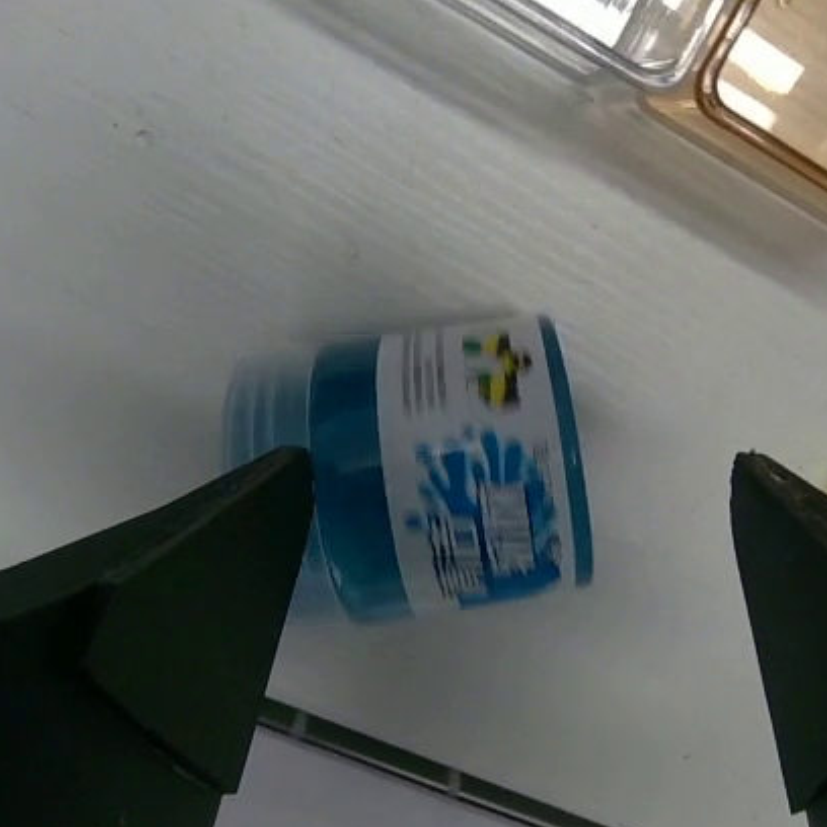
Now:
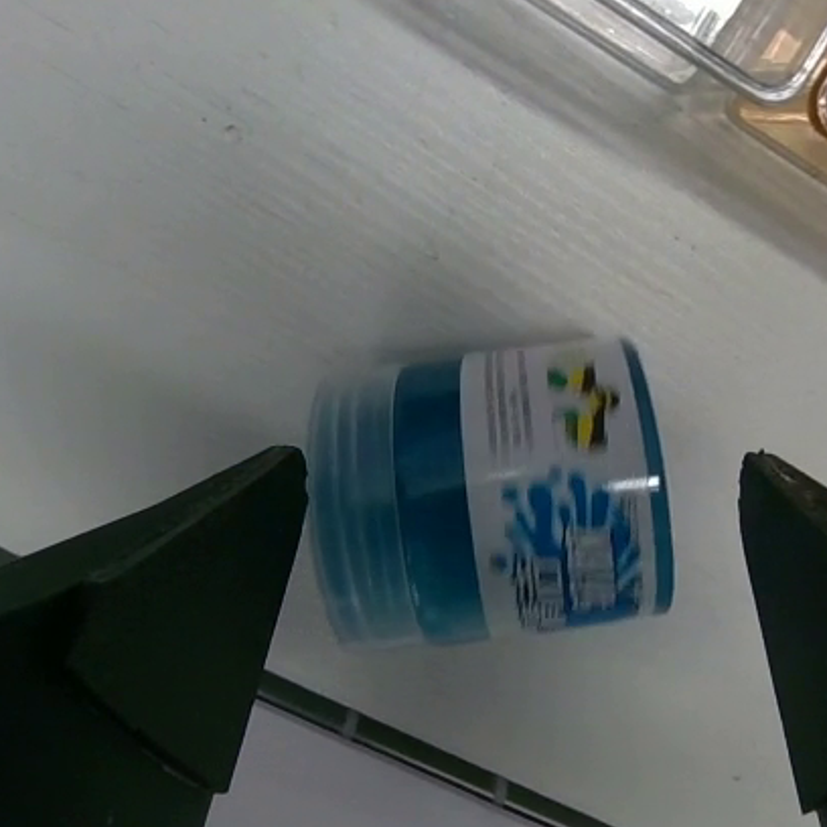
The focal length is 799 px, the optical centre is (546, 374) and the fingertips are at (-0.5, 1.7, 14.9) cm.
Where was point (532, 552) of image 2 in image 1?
[446, 510]
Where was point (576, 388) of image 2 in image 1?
[490, 352]
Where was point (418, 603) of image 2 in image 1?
[339, 582]
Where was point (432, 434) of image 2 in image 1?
[349, 409]
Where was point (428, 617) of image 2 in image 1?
[350, 596]
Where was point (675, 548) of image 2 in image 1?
[593, 516]
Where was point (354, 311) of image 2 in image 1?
[274, 308]
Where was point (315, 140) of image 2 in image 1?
[228, 142]
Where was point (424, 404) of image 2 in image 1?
[342, 382]
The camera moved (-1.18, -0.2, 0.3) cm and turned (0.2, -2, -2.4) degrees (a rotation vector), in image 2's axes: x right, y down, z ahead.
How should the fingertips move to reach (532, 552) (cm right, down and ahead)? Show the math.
Same point in image 1: (446, 510)
Lens distortion: small
Corrected for the turn = (446, 510) rotated by (-0.2, 2, 2.4) degrees = (469, 509)
Disparity in x = 469 − 532 = -63 px
Pixels from centre = 469 − 546 = -77 px
Depth = (focal length × move right − pixels from centre × move ahead) / disparity = (799 × (-1.18) − (-77) × 0.3) / (-63) = (-942.82 − (-23.1)) / (-63) = -919.72 / (-63) = 14.6 cm
Right of the camera = (x − centre x) × depth / focal length = (532 − 546) × 14.6 / 799 = -0.3 cm
Down from the camera = (y − centre y) × depth / focal length = (552 − 374) × 14.6 / 799 = 3.3 cm
From the fingertips = (right, down, depth) − fingertips = (-0.3, 3.3, 14.6) − (-0.5, 1.7, 14.9) = (0.2, 1.6, -0.3) cm
If I closed now, would that point be between the fingertips? yes
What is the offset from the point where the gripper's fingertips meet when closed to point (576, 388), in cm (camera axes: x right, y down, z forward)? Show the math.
Same point in image 1: (490, 352)
Lens distortion: small
Corrected for the turn = (490, 352) rotated by (-0.2, 2, 2.4) degrees = (519, 353)
Disparity in x = 519 − 576 = -57 px
Pixels from centre = 519 − 546 = -27 px
Depth = (focal length × move right − pixels from centre × move ahead) / disparity = (799 × (-1.18) − (-27) × 0.3) / (-57) = (-942.82 − (-8.1)) / (-57) = -934.72 / (-57) = 16.4 cm
Right of the camera = (x − centre x) × depth / focal length = (576 − 546) × 16.4 / 799 = 0.6 cm
Down from the camera = (y − centre y) × depth / focal length = (388 − 374) × 16.4 / 799 = 0.3 cm
From the fingertips = (right, down, depth) − fingertips = (0.6, 0.3, 16.4) − (-0.5, 1.7, 14.9) = (1.1, -1.4, 1.5) cm
If I closed now, would that point be between the fingertips? no
